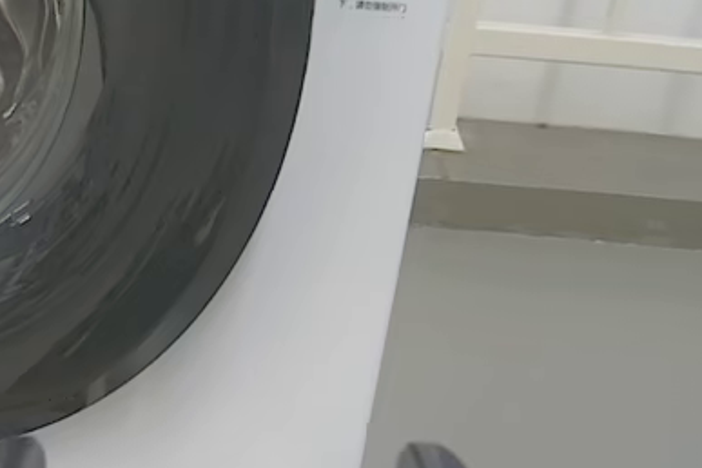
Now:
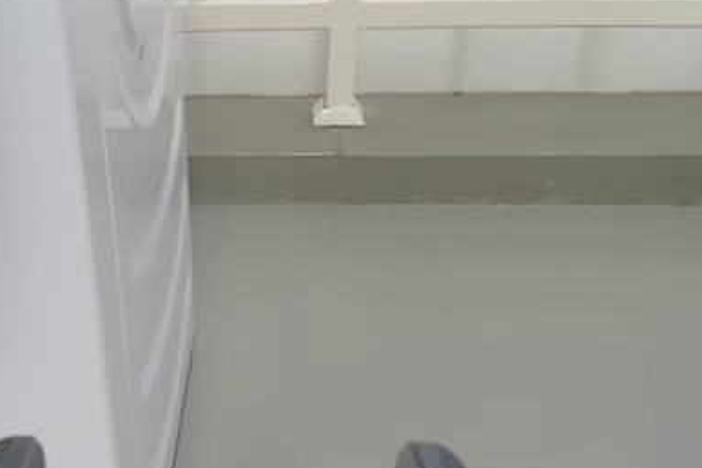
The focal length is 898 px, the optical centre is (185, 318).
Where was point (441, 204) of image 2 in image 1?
[535, 235]
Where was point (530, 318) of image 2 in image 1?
[641, 358]
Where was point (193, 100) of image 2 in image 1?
hidden
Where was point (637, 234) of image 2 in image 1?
out of view
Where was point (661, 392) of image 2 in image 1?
out of view
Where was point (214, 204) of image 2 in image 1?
hidden
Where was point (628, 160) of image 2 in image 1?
out of view
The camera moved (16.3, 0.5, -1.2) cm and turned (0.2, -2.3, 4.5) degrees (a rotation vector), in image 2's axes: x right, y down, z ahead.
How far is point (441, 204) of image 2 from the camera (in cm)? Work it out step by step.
Match in image 1: (535, 235)
Lens distortion: small
Corrected for the turn = (535, 235) rotated by (-0.2, 2.3, -4.5) degrees = (569, 208)
Parallax in x = 569 - 441 = 128 px
Pixels from centre = 569 - 185 = 384 px
Depth = (focal length * move right - pixels from centre * move ahead) / parallax = (898 * 16.3 - 384 * (-1.2)) / 128 = (14637.4 - (-460.8)) / 128 = 15098.2 / 128 = 118.0 cm
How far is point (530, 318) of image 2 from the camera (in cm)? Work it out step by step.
Match in image 1: (641, 358)
Lens distortion: small
Corrected for the turn = (641, 358) rotated by (-0.2, 2.3, -4.5) degrees = (689, 324)
Parallax in x = 689 - 530 = 159 px
Pixels from centre = 689 - 185 = 504 px
Depth = (focal length * move right - pixels from centre * move ahead) / parallax = (898 * 16.3 - 504 * (-1.2)) / 159 = (14637.4 - (-604.8)) / 159 = 15242.2 / 159 = 95.9 cm
